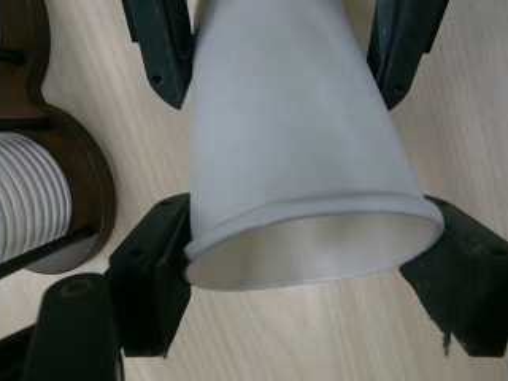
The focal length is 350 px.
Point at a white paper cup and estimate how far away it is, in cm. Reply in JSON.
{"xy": [300, 151], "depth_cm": 6.0}
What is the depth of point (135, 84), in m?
0.182
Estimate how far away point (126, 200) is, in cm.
20.0
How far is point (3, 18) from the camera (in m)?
0.180
